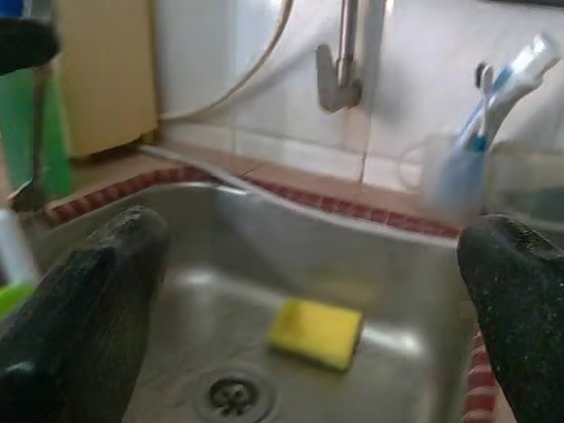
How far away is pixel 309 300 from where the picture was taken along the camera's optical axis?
537mm

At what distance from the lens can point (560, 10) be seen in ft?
1.326

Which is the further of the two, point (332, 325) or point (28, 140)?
point (332, 325)

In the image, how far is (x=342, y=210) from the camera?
488 mm

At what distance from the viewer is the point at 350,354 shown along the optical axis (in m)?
0.476

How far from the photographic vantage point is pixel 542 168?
1.186ft

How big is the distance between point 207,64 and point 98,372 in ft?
1.925

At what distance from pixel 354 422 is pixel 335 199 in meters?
0.231

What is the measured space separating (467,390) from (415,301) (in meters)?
0.196

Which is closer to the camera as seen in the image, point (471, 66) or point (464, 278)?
point (464, 278)

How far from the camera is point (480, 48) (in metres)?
0.444

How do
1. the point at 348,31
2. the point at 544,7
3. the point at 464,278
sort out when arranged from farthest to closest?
the point at 348,31
the point at 544,7
the point at 464,278

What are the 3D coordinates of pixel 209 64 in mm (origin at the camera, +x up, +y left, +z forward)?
(199, 98, 601)

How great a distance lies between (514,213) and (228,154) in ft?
1.248

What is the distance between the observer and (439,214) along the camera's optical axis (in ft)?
1.508

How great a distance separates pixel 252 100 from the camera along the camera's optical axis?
0.590 m

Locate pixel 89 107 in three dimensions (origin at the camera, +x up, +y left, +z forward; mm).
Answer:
(123, 227, 522)

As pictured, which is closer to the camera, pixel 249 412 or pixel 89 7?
pixel 249 412

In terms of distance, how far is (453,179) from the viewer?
1.437ft

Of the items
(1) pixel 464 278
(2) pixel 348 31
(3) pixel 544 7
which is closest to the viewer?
(1) pixel 464 278

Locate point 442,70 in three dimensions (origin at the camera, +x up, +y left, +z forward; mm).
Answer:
(150, -170, 469)

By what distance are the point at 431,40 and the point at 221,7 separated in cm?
26.8

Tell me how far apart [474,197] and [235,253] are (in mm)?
289
